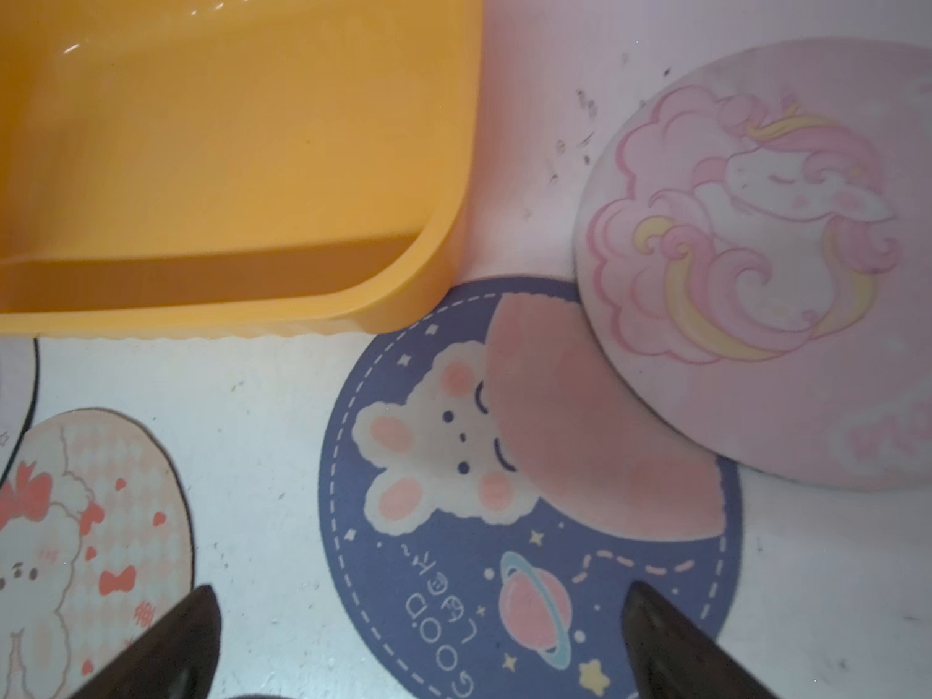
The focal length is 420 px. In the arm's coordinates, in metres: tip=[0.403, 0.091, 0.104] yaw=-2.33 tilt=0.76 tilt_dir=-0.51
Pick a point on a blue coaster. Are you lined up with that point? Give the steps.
Blue coaster: pixel (532, 546)
Spot straight below the gripper: (479, 555)
Error right in the picture ~ 0.023 m
Error up in the picture ~ 0.004 m
Picture right, in the arm's axes = (cos(yaw), sin(yaw)) = (cos(-2.33), sin(-2.33)) = (-0.688, -0.725)
Picture up, in the arm's axes = (-sin(yaw), cos(yaw)) = (0.725, -0.688)
Move = error right * picture right + error up * picture up = 0.023 * (-0.688, -0.725) + 0.004 * (0.725, -0.688) = (-0.013, -0.019) m
Goal = tip + move = (0.403, 0.091) + (-0.013, -0.019) = (0.390, 0.072) m
Length of the move = sqrt((-0.013)**2 + (-0.019)**2) = 0.023 m
Lined up (within 0.02 m)? 0.023 >= 0.02, so no
